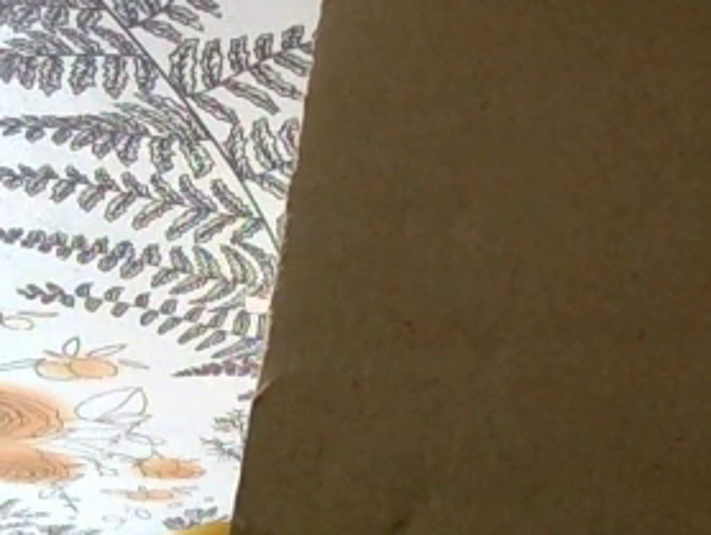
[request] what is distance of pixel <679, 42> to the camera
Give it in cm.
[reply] ~9.4 cm.
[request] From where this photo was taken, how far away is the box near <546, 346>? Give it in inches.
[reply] ~3.3 in.
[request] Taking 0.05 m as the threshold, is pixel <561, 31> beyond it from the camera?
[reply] Yes.
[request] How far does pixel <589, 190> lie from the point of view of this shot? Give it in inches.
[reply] ~3.5 in.
